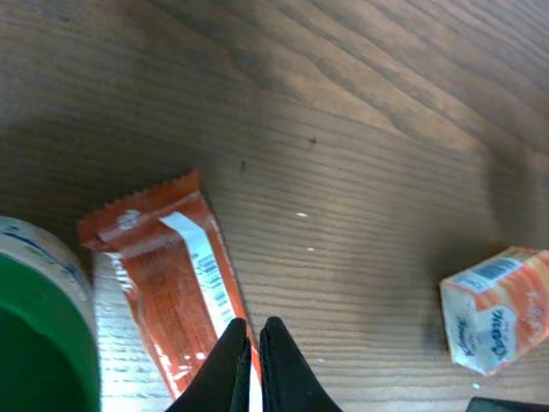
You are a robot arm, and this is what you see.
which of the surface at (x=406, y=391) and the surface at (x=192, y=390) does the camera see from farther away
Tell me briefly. The surface at (x=406, y=391) lies farther out.
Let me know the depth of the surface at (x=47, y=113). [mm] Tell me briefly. Maybe 125 mm.
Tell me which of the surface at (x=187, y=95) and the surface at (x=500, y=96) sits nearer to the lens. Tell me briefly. The surface at (x=187, y=95) sits closer.
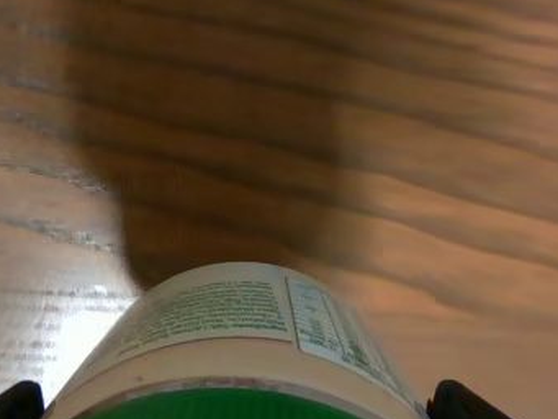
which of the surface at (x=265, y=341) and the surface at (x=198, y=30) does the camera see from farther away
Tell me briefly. The surface at (x=198, y=30) lies farther out.
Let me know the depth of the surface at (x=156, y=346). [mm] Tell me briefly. Maybe 77 mm.
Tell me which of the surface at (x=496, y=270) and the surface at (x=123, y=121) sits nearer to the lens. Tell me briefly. The surface at (x=123, y=121) sits closer.
